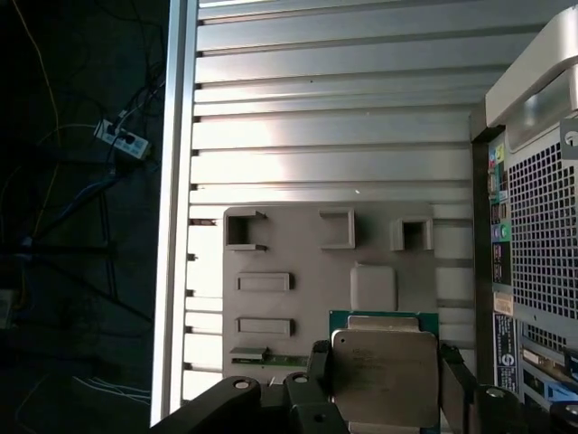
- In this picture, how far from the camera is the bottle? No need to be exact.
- No bottle visible.
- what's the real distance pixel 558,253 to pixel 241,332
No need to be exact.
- Around 11 in.
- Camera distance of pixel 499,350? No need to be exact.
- Around 12 in.
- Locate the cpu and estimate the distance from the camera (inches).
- 384,366, 6 in
